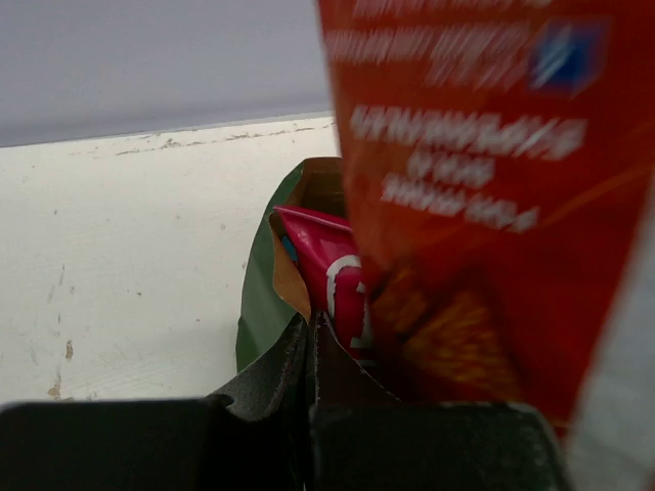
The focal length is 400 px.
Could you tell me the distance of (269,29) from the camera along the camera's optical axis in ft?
1.17

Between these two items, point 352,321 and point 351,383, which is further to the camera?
point 352,321

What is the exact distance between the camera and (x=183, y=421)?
3.3 centimetres

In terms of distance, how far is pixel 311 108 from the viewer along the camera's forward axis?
0.47 m

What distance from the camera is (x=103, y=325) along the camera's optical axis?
13.41 inches

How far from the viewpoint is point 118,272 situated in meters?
0.36

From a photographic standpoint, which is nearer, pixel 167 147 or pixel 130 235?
pixel 130 235

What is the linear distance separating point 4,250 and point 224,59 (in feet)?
0.84

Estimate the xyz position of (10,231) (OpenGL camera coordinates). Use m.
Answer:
(-0.284, 0.015, -0.347)

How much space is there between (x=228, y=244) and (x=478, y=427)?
1.234 feet

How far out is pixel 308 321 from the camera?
130 mm

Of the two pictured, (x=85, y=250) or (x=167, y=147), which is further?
(x=167, y=147)

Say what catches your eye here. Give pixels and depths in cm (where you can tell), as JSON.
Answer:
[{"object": "green wall", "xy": [261, 297]}, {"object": "pink-red packet", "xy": [333, 266], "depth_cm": 12.9}]

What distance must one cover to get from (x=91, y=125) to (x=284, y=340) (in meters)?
0.39

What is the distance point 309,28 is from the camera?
1.212 ft

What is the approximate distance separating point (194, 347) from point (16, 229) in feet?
0.62

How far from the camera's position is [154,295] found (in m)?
0.36

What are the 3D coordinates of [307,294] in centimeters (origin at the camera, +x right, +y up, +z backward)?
(-0.9, -1.5, -13.2)
